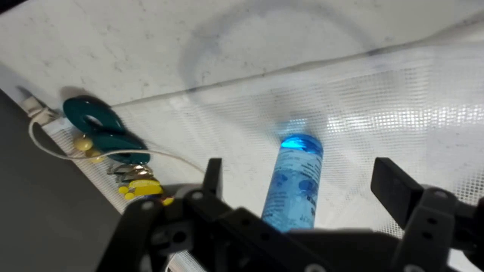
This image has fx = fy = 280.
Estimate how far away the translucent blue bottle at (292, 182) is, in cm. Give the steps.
True size ≈ 3.0 cm
Edge pixels: (271, 180), (318, 186)
Size in pixels = √((318 - 271)² + (186 - 180)²) = 47 px
Distance = focal length · true size / size in pixels = 280 · 3.0 / 47 = 17.9 cm
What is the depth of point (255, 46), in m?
0.158
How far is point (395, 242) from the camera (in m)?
0.089
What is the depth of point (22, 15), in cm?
19.6
